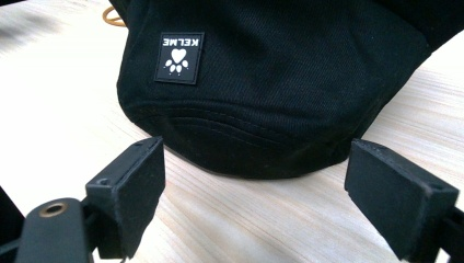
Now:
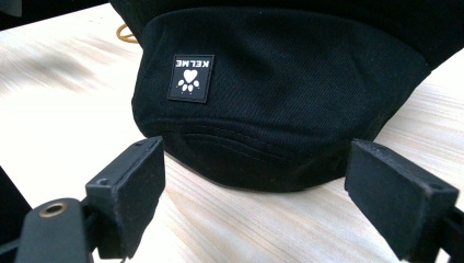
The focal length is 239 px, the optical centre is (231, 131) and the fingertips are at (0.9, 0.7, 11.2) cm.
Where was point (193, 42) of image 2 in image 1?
[181, 19]
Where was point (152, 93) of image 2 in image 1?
[138, 75]
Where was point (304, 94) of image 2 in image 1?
[300, 75]
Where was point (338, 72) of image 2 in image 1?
[336, 51]
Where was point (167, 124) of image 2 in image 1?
[154, 107]
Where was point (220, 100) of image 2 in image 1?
[211, 81]
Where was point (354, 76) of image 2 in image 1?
[352, 55]
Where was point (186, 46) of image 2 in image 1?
[174, 23]
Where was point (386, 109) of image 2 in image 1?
[386, 91]
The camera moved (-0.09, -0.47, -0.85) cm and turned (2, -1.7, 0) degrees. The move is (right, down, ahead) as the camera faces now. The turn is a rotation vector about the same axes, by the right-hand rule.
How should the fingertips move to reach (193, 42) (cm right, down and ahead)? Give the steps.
In image 1: (181, 19)
Lens distortion: small
Corrected for the turn = (181, 19) rotated by (-2, 1.7, 0) degrees = (189, 30)
Disparity in y = 30 - 42 = -12 px
Pixels from centre = 30 - 131 = -101 px
Depth = (focal length * move down - pixels from centre * move ahead) / disparity = (239 * (-0.47) - (-101) * (-0.85)) / (-12) = (-112.33 - 85.85) / (-12) = -198.18 / (-12) = 16.5 cm
Right of the camera = (x - centre x) * depth / focal length = (193 - 231) * 16.5 / 239 = -2.6 cm
Down from the camera = (y - centre y) * depth / focal length = (42 - 131) * 16.5 / 239 = -6.1 cm
Offset = (right, down, depth) - fingertips = (-2.6, -6.1, 16.5) - (0.9, 0.7, 11.2) = (-3.5, -6.8, 5.3) cm
Is that point where the fingertips would close? no
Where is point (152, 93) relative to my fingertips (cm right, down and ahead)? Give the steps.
In image 1: (138, 75)
Lens distortion: small
Corrected for the turn = (138, 75) rotated by (-2, 1.7, 0) degrees = (147, 84)
Disparity in y = 84 - 93 = -9 px, too small to triangulate
Depth: about 16.5 cm
Right of the camera = (x - centre x) * depth / focal length = (152 - 231) * 16.5 / 239 = -5.5 cm
Down from the camera = (y - centre y) * depth / focal length = (93 - 131) * 16.5 / 239 = -2.6 cm
Offset = (right, down, depth) - fingertips = (-5.5, -2.6, 16.5) - (0.9, 0.7, 11.2) = (-6.4, -3.3, 5.3) cm
Is that point where the fingertips would close? no
